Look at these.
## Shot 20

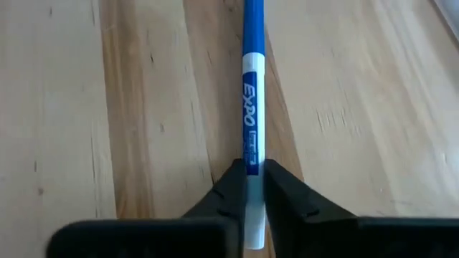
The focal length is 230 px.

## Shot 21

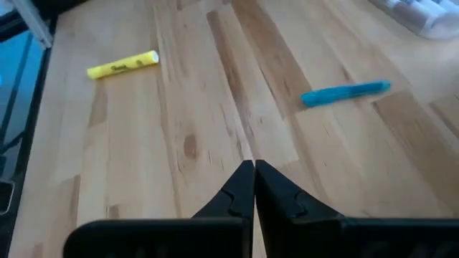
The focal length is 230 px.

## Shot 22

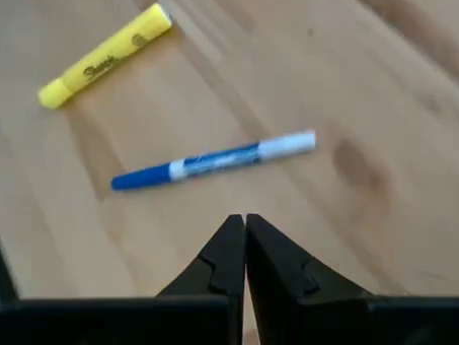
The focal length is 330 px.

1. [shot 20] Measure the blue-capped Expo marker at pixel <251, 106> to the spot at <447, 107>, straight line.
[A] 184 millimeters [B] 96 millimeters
[B] 96 millimeters
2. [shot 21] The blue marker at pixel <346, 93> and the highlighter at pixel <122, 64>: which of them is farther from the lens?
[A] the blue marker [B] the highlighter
[B] the highlighter
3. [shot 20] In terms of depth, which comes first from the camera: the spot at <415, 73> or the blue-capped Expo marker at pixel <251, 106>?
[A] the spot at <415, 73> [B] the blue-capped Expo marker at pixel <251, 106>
[B] the blue-capped Expo marker at pixel <251, 106>
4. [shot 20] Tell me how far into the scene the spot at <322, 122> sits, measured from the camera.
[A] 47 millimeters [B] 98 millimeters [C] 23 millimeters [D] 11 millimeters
[B] 98 millimeters
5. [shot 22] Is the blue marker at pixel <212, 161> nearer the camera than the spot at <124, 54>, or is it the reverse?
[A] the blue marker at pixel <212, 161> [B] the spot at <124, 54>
[A] the blue marker at pixel <212, 161>
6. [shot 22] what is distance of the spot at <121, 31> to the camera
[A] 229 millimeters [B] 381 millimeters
[A] 229 millimeters
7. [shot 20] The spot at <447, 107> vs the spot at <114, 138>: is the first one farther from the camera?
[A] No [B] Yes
[B] Yes
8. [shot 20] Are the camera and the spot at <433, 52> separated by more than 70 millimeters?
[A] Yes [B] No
[A] Yes
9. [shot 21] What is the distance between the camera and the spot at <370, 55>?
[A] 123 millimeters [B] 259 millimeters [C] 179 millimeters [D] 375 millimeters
[B] 259 millimeters
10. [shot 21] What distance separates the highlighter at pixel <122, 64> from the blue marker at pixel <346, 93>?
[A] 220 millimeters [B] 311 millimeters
[B] 311 millimeters
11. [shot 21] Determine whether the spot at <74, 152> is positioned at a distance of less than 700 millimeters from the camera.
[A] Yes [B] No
[A] Yes
